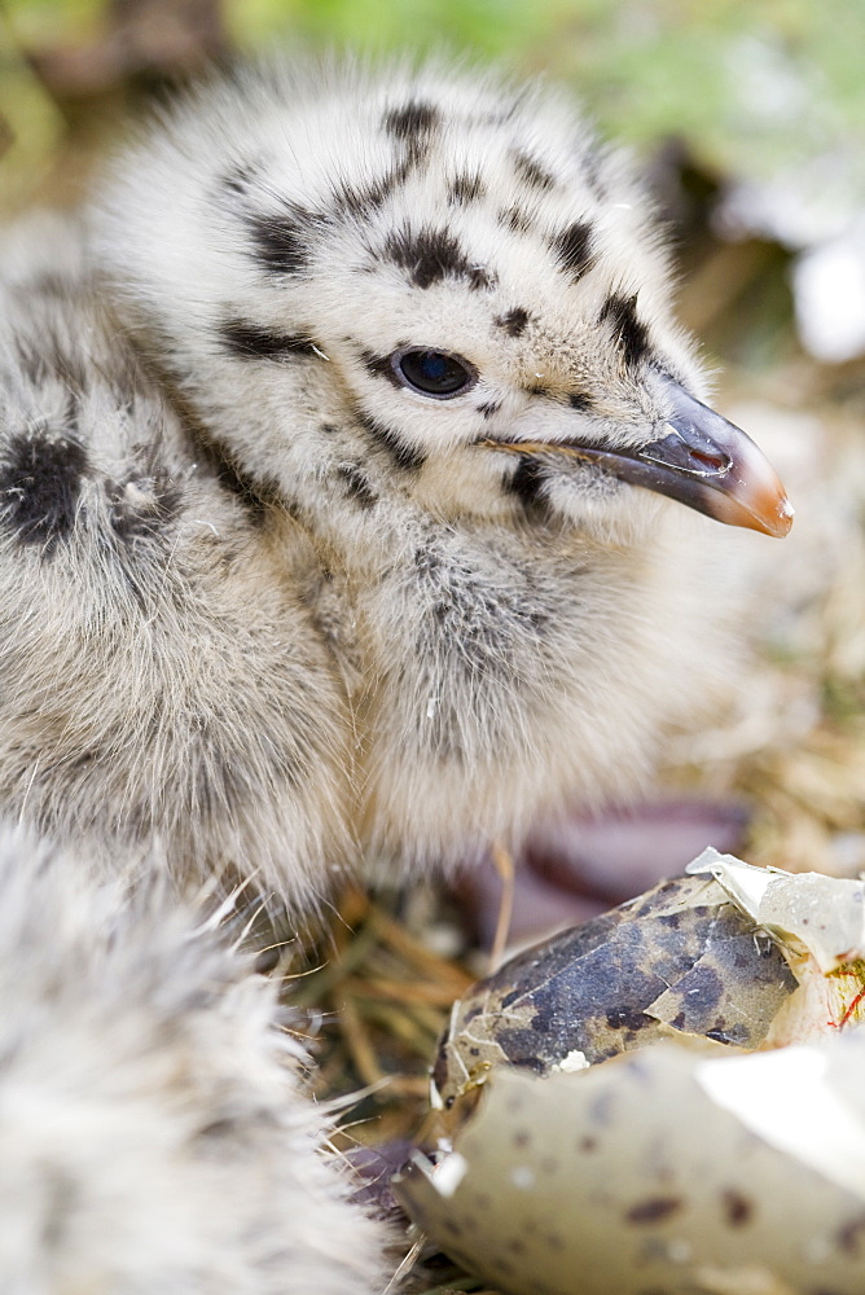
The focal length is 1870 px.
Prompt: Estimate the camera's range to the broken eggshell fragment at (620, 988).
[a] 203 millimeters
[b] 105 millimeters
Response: a

